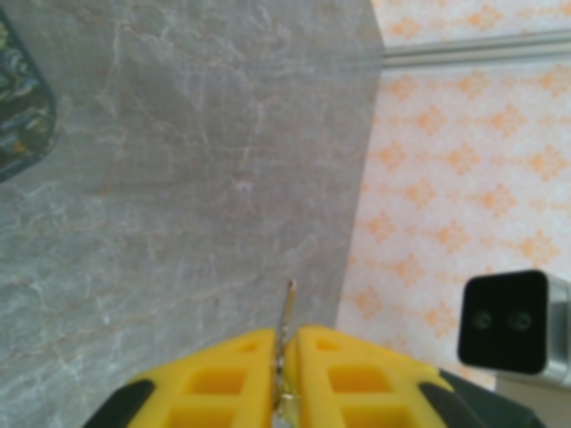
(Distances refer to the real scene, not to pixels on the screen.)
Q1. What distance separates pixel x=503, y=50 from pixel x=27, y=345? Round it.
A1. Roughly 75 cm

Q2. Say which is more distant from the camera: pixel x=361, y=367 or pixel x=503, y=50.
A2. Pixel x=503, y=50

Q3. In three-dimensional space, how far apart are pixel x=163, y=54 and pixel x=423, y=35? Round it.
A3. Roughly 58 cm

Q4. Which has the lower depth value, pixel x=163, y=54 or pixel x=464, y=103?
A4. Pixel x=163, y=54

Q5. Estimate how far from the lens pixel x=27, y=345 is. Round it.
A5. Roughly 17 cm

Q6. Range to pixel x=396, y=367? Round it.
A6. Roughly 7 cm

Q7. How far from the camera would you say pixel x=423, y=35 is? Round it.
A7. Roughly 64 cm

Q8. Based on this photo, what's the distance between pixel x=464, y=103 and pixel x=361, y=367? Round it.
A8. Roughly 69 cm

